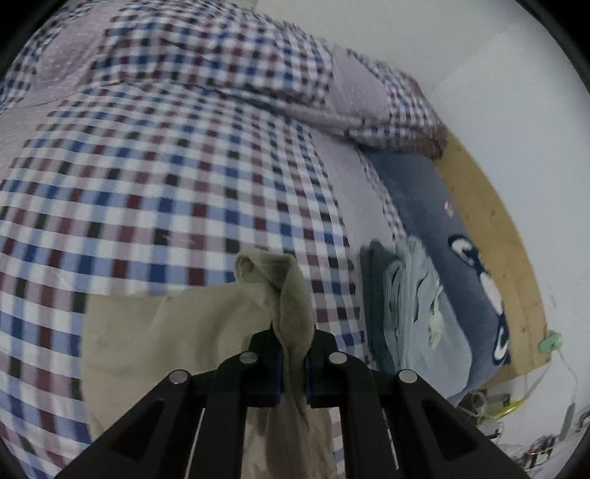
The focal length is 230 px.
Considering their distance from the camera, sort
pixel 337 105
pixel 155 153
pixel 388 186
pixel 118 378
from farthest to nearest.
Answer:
1. pixel 388 186
2. pixel 337 105
3. pixel 155 153
4. pixel 118 378

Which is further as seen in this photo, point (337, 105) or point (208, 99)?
point (337, 105)

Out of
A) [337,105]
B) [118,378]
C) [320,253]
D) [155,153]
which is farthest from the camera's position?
[337,105]

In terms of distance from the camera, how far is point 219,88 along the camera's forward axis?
1.458 feet

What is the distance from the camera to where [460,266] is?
1.838ft

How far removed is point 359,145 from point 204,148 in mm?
723

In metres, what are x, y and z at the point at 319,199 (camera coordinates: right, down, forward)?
(0.063, -0.123, 0.478)

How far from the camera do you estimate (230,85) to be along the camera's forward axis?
1.445 ft

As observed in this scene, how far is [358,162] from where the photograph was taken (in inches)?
29.82

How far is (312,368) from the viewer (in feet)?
0.24

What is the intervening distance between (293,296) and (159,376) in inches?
6.98

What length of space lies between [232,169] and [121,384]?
365mm

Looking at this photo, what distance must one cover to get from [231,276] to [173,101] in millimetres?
427

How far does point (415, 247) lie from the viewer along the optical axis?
0.40 meters

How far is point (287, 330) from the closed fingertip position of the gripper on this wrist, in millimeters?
42

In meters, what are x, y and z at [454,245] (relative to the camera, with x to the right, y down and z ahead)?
(0.534, -0.036, 0.600)

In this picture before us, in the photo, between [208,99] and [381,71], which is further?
[381,71]

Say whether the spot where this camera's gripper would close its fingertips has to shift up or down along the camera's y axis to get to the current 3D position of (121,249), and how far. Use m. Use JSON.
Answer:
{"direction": "up", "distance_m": 0.044}

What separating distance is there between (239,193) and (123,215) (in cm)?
19.0

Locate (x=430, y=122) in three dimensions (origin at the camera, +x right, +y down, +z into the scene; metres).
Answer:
(0.551, -0.529, 0.655)

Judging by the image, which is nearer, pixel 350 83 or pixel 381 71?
pixel 350 83

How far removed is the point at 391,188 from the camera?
788 millimetres

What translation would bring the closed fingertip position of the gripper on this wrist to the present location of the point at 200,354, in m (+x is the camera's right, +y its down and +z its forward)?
(-0.086, 0.059, 0.062)

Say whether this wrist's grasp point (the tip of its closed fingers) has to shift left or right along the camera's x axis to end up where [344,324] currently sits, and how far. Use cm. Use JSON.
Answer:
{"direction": "right", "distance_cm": 9.5}

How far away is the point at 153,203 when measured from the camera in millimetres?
269

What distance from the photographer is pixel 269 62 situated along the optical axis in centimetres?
41.5
